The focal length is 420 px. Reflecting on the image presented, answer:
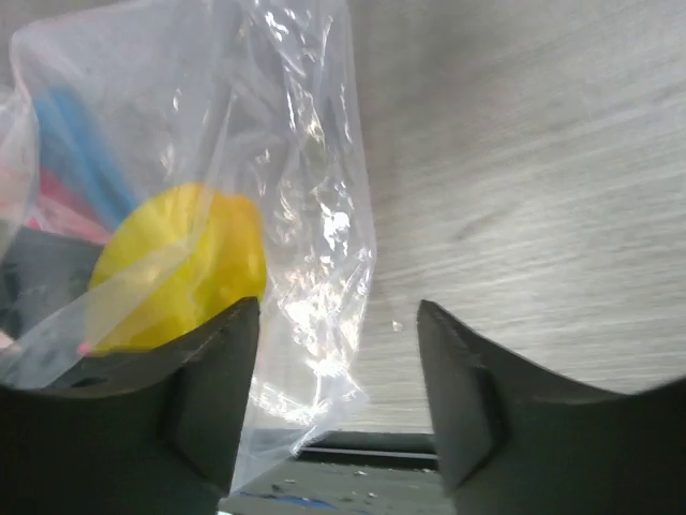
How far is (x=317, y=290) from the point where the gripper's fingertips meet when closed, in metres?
0.101

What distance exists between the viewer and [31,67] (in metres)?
0.237

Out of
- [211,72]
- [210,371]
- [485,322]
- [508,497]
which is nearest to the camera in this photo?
[508,497]

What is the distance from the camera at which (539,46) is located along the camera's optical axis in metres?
0.160

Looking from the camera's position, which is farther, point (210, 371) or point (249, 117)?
point (249, 117)

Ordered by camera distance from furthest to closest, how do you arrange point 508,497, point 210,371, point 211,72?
point 211,72
point 210,371
point 508,497

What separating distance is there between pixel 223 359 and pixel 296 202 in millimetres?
135

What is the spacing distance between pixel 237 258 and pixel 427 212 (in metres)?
0.098

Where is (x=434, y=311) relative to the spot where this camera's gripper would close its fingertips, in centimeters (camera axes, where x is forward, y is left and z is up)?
(-2.3, -3.0, 0.2)

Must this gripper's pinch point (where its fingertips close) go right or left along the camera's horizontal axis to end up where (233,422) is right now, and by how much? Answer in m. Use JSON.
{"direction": "left", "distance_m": 0.028}

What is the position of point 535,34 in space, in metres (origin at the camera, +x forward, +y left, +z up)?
(0.159, -0.073, 0.085)

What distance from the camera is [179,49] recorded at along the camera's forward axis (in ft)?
0.689

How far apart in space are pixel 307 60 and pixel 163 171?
106mm

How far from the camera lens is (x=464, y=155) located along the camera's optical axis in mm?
191

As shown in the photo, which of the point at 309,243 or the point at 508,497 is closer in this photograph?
the point at 508,497

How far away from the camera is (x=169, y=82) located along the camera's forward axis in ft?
0.715

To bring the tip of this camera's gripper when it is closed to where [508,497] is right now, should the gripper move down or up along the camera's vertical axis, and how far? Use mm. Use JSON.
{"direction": "down", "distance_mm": 24}

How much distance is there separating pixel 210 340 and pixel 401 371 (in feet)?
0.655

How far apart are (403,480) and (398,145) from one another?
272 millimetres

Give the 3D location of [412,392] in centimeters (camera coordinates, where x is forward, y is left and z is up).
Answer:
(28.3, -4.6, -9.1)

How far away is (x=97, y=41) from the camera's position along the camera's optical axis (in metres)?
0.222

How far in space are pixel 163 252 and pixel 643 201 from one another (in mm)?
199

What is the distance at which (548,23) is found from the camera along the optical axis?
0.510ft

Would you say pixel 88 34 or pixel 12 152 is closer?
pixel 88 34

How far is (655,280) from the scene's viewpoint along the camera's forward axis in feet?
0.614

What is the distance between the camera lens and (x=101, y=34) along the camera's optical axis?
22.1 cm

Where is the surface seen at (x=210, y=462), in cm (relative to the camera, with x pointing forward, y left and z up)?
(9.5, 3.1, -4.7)
